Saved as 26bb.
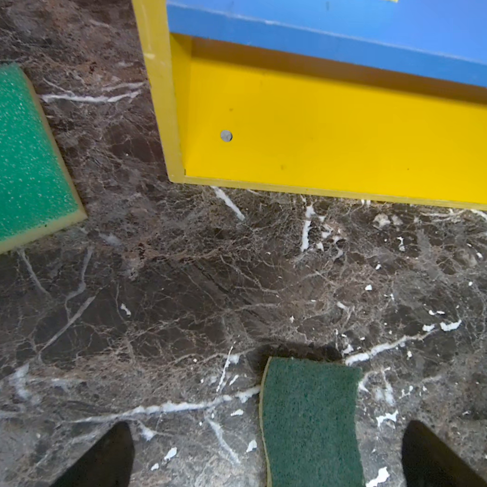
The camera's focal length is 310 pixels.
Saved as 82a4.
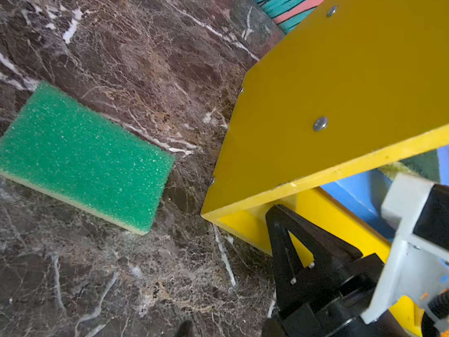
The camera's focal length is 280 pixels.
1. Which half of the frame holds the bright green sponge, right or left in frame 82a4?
Left.
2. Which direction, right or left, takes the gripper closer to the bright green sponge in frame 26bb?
Left.
